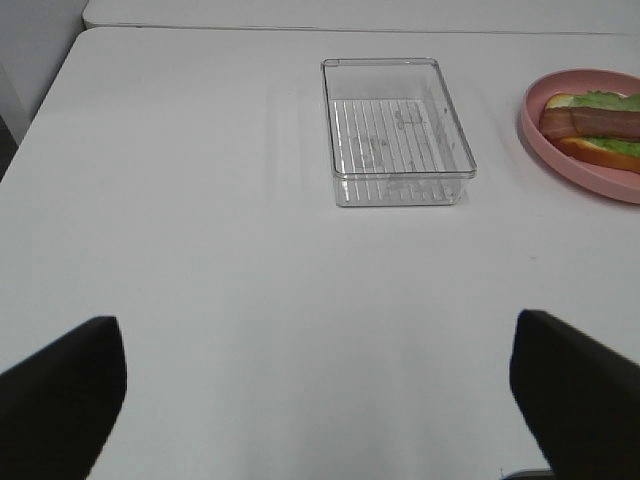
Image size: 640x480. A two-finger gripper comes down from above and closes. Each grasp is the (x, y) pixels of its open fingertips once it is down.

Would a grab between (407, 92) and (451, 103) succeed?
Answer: No

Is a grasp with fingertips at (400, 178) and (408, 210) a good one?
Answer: Yes

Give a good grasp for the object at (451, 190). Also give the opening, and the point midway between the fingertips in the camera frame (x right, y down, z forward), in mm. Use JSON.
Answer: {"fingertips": [[420, 125], [468, 137]], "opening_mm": 52, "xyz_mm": [136, -92, 531]}

